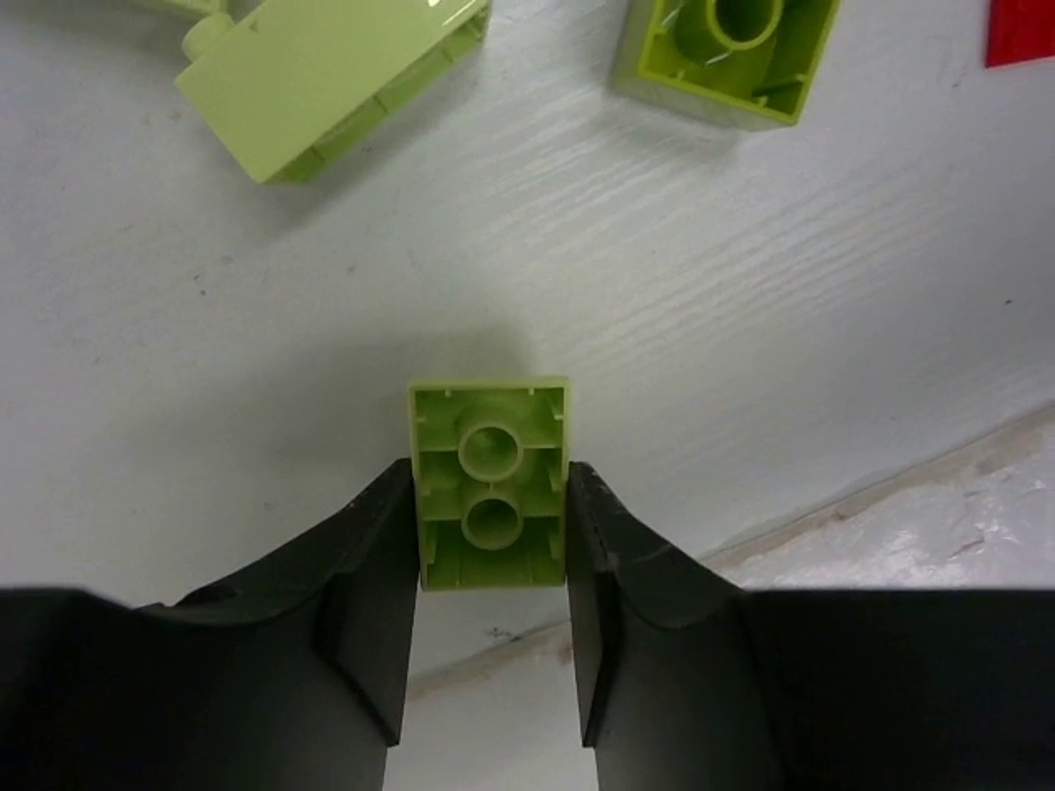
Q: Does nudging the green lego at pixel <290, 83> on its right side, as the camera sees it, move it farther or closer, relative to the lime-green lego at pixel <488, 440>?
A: farther
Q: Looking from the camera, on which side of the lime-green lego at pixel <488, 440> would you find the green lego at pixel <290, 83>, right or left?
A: left
